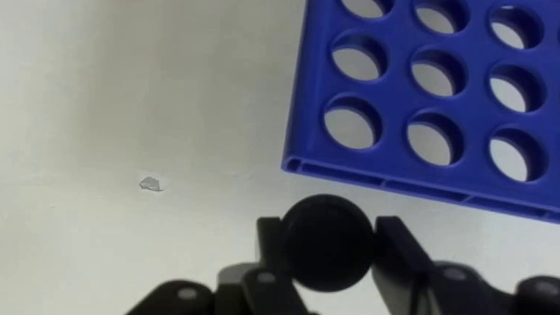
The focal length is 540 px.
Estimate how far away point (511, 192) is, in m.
0.21
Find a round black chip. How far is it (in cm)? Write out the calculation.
Pixel: (327, 244)
Opposite edges: (324, 194), (331, 292)
Size in the image = √((331 - 324)² + (292 - 194)²) = 98 px
Real size ≈ 3.1 cm
Distance = focal length · real size / size in the image = 540 · 3.1 / 98 = 17.1 cm
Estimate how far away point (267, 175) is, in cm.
34.9
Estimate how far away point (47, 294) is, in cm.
30.9
